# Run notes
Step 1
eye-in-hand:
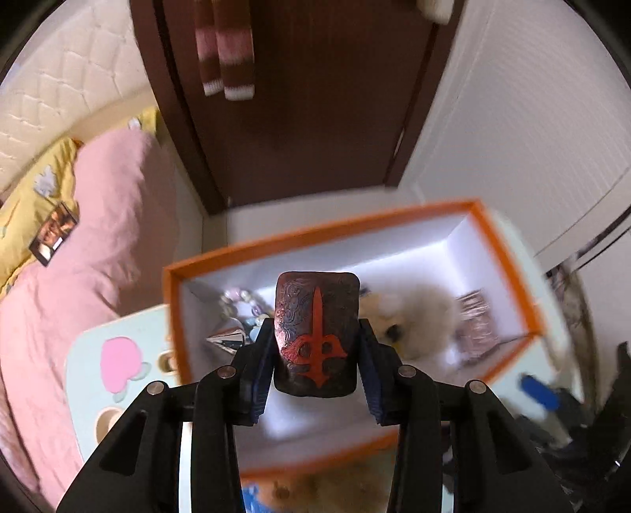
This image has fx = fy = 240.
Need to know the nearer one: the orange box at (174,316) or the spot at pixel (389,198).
orange box at (174,316)
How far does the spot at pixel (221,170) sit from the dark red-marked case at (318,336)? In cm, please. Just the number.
77.5
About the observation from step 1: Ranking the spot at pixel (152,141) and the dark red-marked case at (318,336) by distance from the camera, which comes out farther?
spot at pixel (152,141)
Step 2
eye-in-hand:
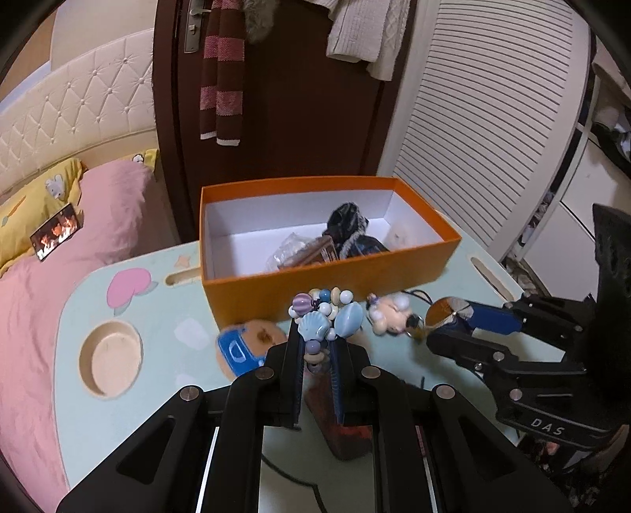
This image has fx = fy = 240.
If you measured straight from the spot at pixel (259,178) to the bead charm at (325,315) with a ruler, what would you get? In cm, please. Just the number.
79.8
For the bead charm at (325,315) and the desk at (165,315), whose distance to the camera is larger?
desk
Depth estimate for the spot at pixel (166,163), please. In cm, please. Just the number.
61.8
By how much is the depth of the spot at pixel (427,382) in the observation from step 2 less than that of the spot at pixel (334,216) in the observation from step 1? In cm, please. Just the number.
75.1
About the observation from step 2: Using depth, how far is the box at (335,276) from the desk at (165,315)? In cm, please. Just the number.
15.4
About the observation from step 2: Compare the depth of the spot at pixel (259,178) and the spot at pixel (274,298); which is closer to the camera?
spot at pixel (274,298)
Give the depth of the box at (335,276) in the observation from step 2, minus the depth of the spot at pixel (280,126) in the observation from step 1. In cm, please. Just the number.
-44.6
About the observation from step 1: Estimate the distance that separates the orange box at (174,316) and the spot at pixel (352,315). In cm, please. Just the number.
10.3
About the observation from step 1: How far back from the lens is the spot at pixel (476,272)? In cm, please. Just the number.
18.1
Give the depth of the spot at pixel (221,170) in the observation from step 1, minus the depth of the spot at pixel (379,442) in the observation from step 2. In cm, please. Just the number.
67.3
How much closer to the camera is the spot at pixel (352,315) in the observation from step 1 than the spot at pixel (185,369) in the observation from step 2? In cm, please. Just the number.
5.3
